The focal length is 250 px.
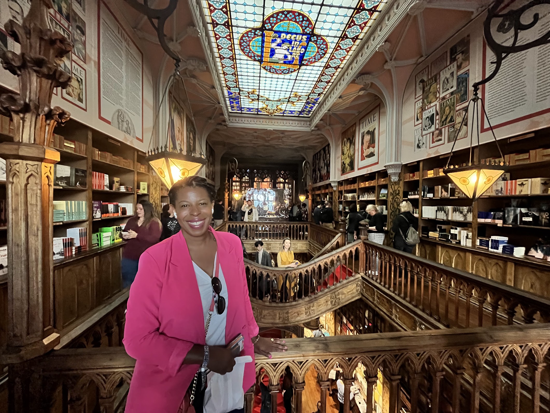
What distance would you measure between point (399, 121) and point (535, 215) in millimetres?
3966

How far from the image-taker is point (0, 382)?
73.0 inches

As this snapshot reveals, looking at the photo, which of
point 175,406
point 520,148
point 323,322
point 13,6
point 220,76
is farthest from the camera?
point 323,322

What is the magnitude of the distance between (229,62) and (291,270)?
5.69 m

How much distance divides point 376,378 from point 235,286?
0.92m

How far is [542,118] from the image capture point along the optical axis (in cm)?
341

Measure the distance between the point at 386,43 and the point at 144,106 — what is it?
5299 millimetres

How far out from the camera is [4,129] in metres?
2.29

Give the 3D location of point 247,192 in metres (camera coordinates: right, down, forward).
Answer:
(-1.82, -0.92, 16.33)

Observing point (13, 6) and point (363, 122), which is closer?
point (13, 6)

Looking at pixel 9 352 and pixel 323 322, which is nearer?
pixel 9 352

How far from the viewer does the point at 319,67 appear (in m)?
6.80

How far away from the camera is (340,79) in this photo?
7199mm

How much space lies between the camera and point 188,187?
1059mm

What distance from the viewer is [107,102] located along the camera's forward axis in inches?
153

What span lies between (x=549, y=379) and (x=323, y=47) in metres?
6.56

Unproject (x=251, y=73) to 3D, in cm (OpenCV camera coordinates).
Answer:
(-69, -390, 718)

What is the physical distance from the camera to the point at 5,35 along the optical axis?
90.9 inches

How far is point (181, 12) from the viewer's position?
4543 millimetres

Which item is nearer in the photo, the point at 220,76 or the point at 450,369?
the point at 450,369

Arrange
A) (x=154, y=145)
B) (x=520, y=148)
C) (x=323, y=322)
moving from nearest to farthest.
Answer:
(x=520, y=148) < (x=154, y=145) < (x=323, y=322)

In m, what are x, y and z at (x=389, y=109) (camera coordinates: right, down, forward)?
(3.22, -2.74, 6.89)

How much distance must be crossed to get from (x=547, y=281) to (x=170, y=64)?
7.88 meters
